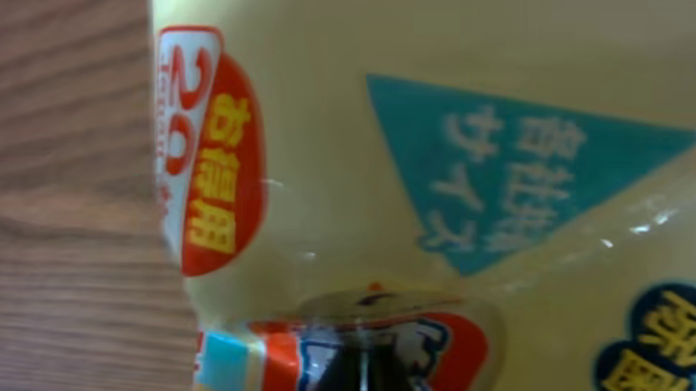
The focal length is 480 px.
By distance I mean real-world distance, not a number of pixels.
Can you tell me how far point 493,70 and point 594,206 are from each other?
0.03 metres

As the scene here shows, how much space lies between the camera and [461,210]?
9.4 cm

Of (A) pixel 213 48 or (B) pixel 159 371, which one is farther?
(B) pixel 159 371

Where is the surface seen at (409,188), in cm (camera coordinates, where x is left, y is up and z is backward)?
(-1.2, 0.1, -9.5)

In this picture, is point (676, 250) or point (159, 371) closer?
point (676, 250)

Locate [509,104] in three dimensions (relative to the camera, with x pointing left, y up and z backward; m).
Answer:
(-0.031, 0.017, -0.089)

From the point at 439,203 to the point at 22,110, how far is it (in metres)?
0.11

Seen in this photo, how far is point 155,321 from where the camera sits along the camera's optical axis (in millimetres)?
137

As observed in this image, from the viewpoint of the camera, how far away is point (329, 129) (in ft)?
0.32

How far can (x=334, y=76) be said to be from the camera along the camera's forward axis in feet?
0.31

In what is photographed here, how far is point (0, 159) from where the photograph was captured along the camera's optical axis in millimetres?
131

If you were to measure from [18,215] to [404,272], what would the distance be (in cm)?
11.2

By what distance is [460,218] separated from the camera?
0.309ft

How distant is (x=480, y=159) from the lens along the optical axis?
0.299 ft

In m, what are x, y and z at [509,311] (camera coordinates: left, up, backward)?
(-0.033, -0.024, -0.096)

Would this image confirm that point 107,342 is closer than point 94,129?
No

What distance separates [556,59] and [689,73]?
0.02 meters

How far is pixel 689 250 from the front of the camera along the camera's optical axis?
3.33 inches

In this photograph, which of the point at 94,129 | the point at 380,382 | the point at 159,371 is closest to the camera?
the point at 380,382

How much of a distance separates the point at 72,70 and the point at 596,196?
12.0 centimetres

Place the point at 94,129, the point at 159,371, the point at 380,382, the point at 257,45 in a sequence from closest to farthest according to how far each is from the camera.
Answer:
the point at 380,382 < the point at 257,45 < the point at 94,129 < the point at 159,371

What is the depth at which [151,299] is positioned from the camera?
0.440 feet

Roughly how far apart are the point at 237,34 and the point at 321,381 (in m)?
0.07
